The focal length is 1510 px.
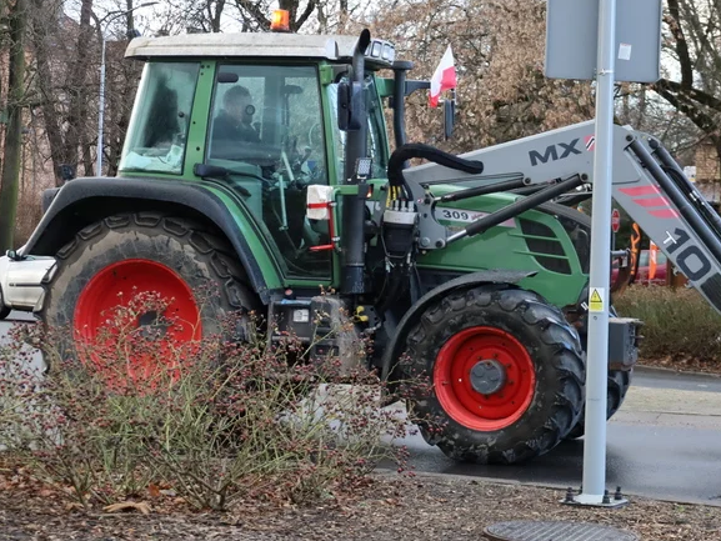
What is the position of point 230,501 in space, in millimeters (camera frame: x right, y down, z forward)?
(-667, 1185, 7791)

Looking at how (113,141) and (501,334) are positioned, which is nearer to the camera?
(501,334)

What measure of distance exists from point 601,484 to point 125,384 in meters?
2.64

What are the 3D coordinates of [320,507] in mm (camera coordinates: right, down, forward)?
(-210, 1242, 7972)

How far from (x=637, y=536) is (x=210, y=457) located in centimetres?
216

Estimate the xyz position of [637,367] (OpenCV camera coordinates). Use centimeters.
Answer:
(332, 117, 1832)

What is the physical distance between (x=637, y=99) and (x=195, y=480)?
2057cm

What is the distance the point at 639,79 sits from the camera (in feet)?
26.9

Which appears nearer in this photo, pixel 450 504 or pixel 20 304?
pixel 450 504

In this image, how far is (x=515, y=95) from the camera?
86.6ft

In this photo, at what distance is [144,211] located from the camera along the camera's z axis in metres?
10.5

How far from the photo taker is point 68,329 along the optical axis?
8789 mm

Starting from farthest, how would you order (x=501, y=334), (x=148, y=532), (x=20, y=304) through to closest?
1. (x=20, y=304)
2. (x=501, y=334)
3. (x=148, y=532)

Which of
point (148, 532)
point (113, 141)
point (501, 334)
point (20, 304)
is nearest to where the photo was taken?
point (148, 532)

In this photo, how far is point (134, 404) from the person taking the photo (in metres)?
7.70

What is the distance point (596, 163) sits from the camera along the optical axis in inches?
324

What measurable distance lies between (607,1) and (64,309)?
441cm

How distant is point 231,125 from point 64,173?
36.1 ft

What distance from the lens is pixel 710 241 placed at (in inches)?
405

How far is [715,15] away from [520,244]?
619 inches

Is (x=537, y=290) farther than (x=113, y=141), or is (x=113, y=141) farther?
(x=113, y=141)

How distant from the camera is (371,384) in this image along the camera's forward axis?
8545 mm

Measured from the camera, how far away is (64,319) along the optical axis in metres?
10.4
